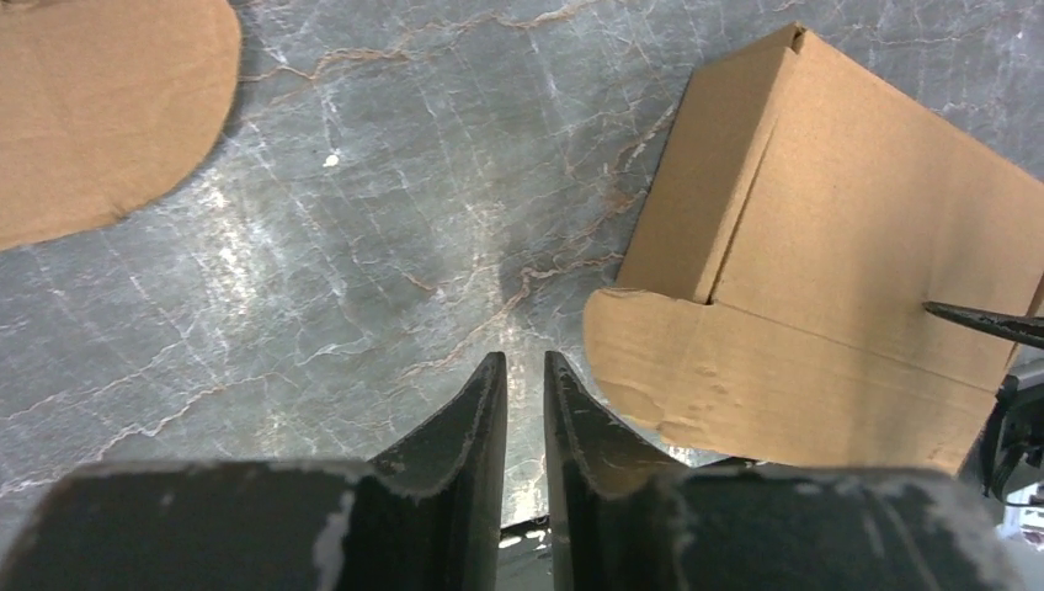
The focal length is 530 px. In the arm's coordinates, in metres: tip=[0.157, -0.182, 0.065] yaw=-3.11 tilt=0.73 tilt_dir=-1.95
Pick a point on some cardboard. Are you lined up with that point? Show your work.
Cardboard: pixel (835, 212)
Where the gripper would land, going straight down: (473, 314)
Gap right in the image ≈ 0.115 m
Gap up in the image ≈ 0.038 m
Image right, in the arm's axes = (cos(yaw), sin(yaw)) = (cos(-3.11), sin(-3.11)) = (-1.000, -0.032)
Image up, in the arm's axes = (-sin(yaw), cos(yaw)) = (0.032, -1.000)
Move = gap right * image right + gap up * image up = 0.115 * (-1.000, -0.032) + 0.038 * (0.032, -1.000) = (-0.114, -0.042) m
Target = tip + move = (0.157, -0.182) + (-0.114, -0.042) = (0.043, -0.224) m
Length of the move = sqrt((-0.114)^2 + (-0.042)^2) = 0.121 m
Lined up (within 0.02 m)? 0.121 >= 0.02, so no
